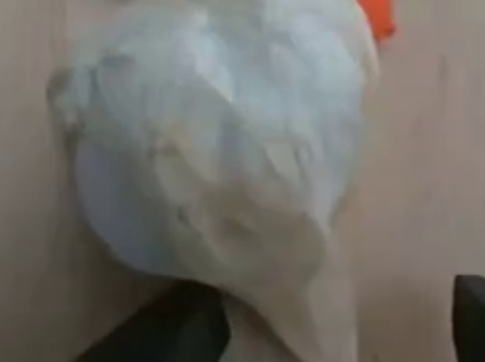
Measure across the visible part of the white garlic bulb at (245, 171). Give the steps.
Actual size ~ 3.2 cm
Opposite edges: (73, 160), (350, 178)
Size in pixels = sqrt((350 - 73)**2 + (178 - 160)**2) = 278 px
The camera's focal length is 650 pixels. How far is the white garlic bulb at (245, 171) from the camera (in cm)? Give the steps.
Depth = focal length * actual size / size in pixels = 650 * 3.2 / 278 = 7.5 cm
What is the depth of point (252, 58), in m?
0.068
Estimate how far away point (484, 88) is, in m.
0.117
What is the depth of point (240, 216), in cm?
7.2
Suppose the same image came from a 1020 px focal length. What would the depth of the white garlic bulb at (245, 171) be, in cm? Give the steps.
Depth = focal length * actual size / size in pixels = 1020 * 3.2 / 278 = 11.7 cm
